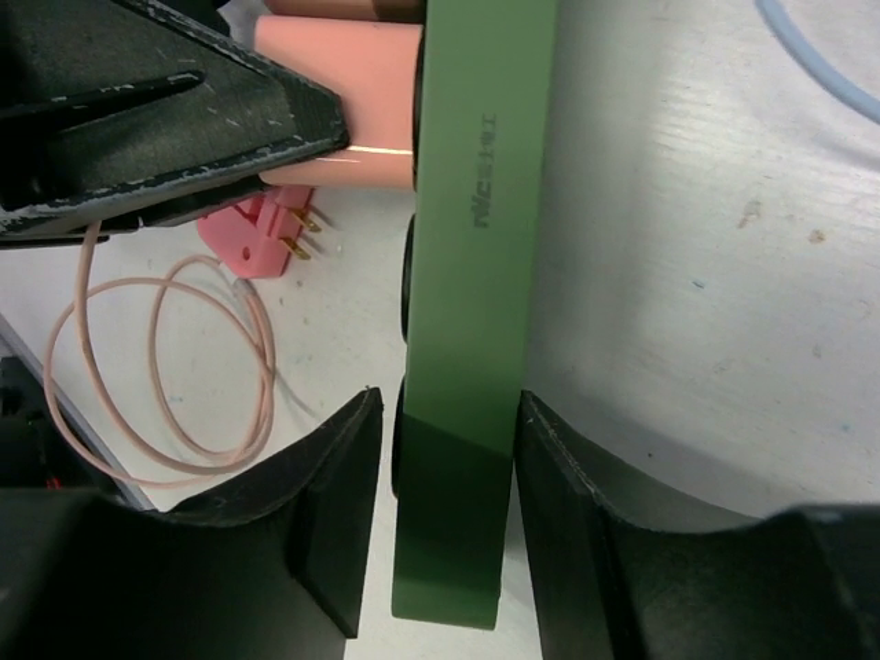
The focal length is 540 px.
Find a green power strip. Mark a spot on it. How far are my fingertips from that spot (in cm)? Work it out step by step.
Where the fingertips would meet: pixel (445, 403), depth ≈ 14.9 cm
Green power strip: pixel (487, 47), depth ≈ 11.7 cm
Forward = object depth - fingertip depth = 11.7 - 14.9 = -3.2 cm
Right of the fingertips ≈ 0.9 cm
Down from the fingertips ≈ -8.2 cm
Distance = √(forward² + right² + down²) = √((-3.2)² + 0.9² + (-8.2)²) = 8.8 cm
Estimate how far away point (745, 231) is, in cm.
13.1
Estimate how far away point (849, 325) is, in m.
0.121
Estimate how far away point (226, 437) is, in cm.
27.9
